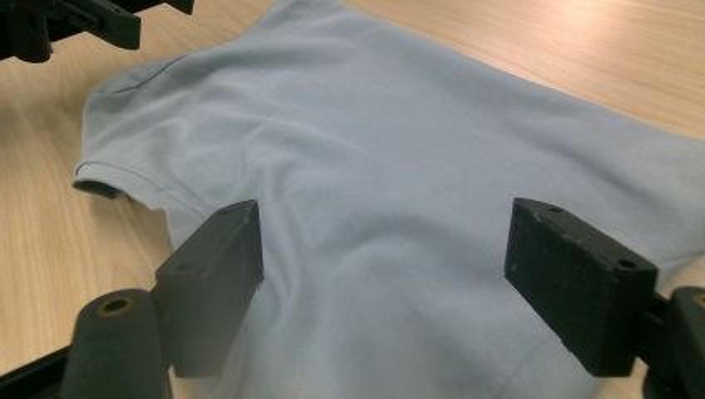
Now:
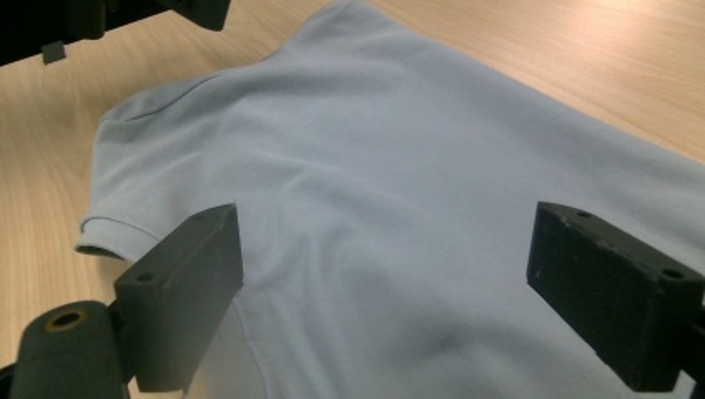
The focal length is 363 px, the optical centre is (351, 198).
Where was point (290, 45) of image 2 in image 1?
[253, 28]
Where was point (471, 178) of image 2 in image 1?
[402, 122]
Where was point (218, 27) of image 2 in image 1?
[186, 8]
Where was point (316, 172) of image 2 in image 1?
[275, 126]
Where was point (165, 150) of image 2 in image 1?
[146, 116]
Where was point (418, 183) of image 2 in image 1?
[358, 128]
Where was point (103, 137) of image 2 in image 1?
[92, 107]
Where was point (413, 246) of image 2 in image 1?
[351, 173]
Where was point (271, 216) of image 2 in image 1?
[237, 161]
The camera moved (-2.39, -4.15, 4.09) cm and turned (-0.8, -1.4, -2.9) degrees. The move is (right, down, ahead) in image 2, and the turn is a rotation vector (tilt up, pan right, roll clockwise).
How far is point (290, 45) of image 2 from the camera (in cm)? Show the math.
In image 1: (253, 28)
Lens distortion: small
Corrected for the turn = (253, 28) rotated by (0.8, 1.4, 2.9) degrees = (271, 18)
Disparity in y = 18 − 45 = -27 px
Pixels from centre = 18 − 198 = -180 px
Depth = (focal length × move down − pixels from centre × move ahead) / disparity = (363 × (-4.15) − (-180) × 4.09) / (-27) = (-1506.45 − (-736.2)) / (-27) = -770.25 / (-27) = 28.5 cm
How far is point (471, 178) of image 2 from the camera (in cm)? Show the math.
In image 1: (402, 122)
Lens distortion: small
Corrected for the turn = (402, 122) rotated by (0.8, 1.4, 2.9) degrees = (415, 119)
Disparity in y = 119 − 178 = -59 px
Pixels from centre = 119 − 198 = -79 px
Depth = (focal length × move down − pixels from centre × move ahead) / disparity = (363 × (-4.15) − (-79) × 4.09) / (-59) = (-1506.45 − (-323.11)) / (-59) = -1183.34 / (-59) = 20.1 cm
